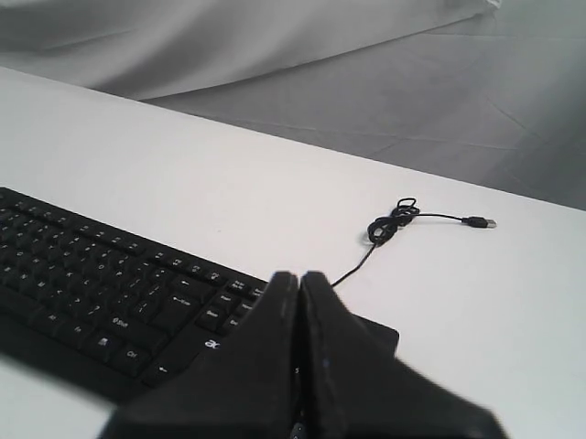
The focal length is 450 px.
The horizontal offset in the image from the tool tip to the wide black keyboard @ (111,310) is 0.134 metres left.
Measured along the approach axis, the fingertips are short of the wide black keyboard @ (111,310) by 0.189 metres.
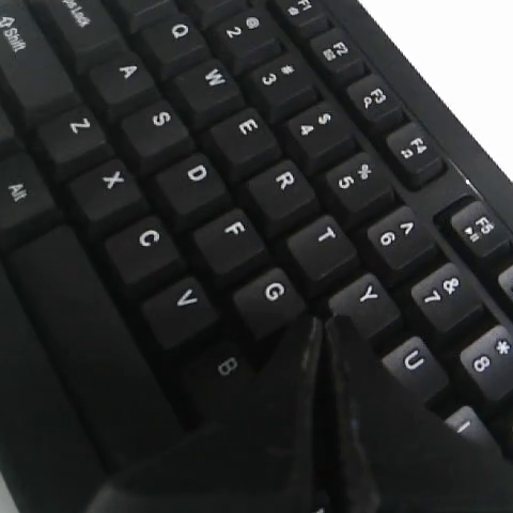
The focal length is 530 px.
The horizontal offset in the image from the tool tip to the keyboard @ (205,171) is 0.030 metres left.
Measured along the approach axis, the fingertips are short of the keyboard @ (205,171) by 0.036 metres.
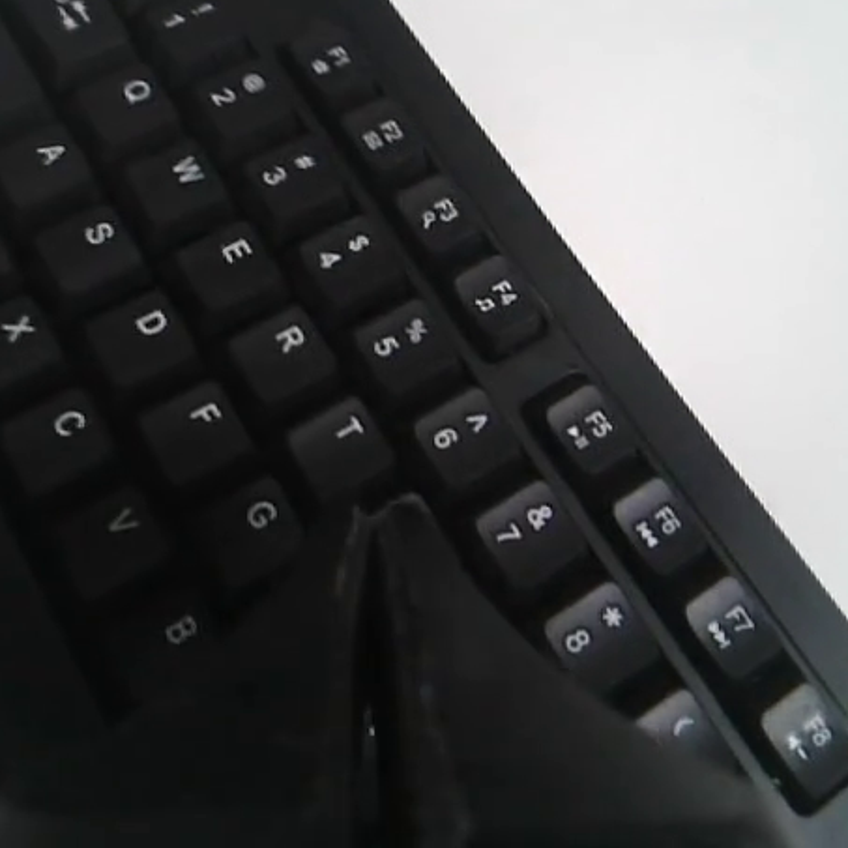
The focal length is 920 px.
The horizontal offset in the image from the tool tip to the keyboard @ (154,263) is 0.036 metres left.
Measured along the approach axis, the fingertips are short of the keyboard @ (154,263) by 0.055 metres.
